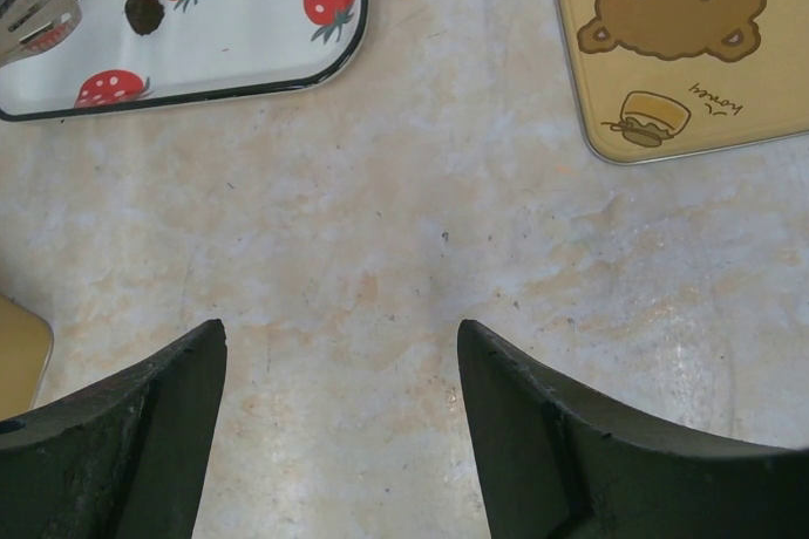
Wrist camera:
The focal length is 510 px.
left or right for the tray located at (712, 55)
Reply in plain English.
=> The tray located at (712, 55) lies to the gripper's right.
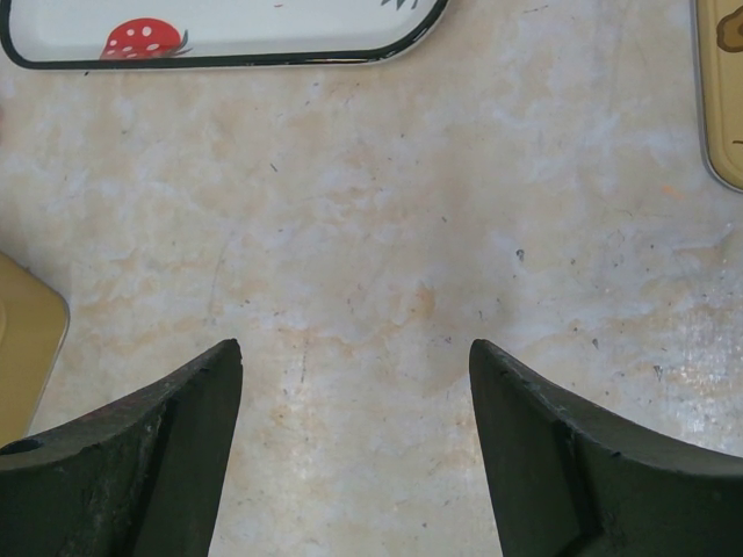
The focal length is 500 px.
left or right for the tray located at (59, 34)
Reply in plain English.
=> The tray located at (59, 34) lies to the gripper's left.
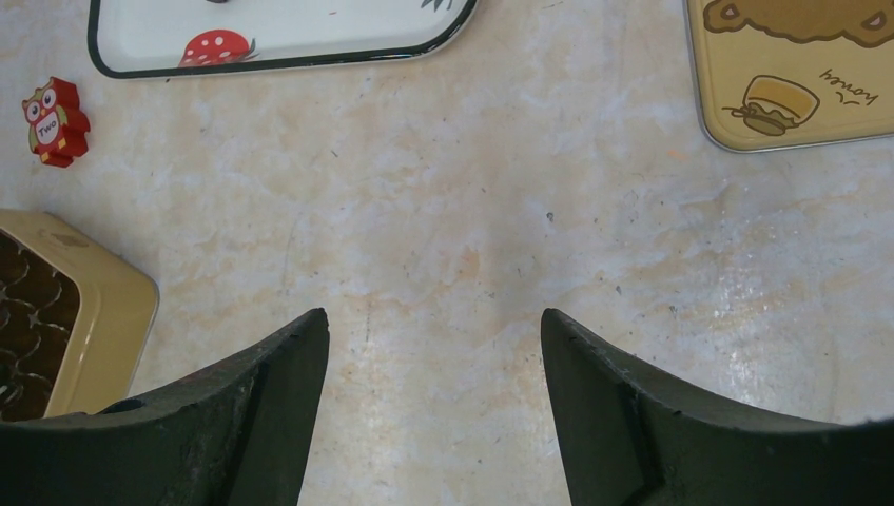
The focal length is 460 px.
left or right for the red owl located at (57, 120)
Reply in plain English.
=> The red owl located at (57, 120) lies to the gripper's left.
